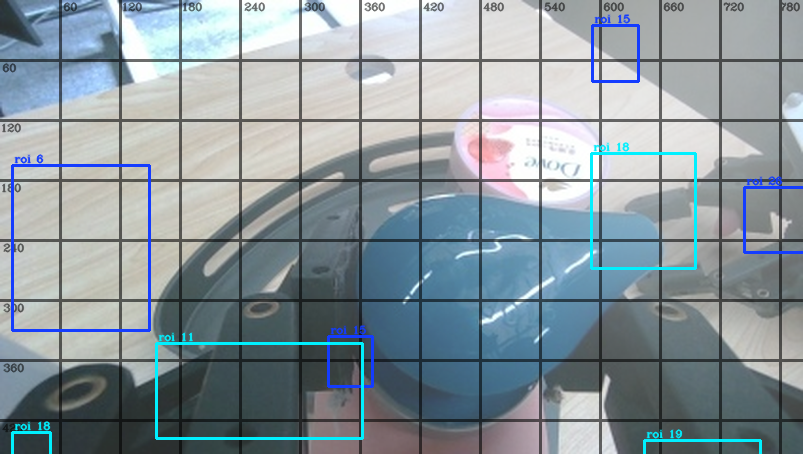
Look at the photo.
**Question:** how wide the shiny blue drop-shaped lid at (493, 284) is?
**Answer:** 0.045 meters

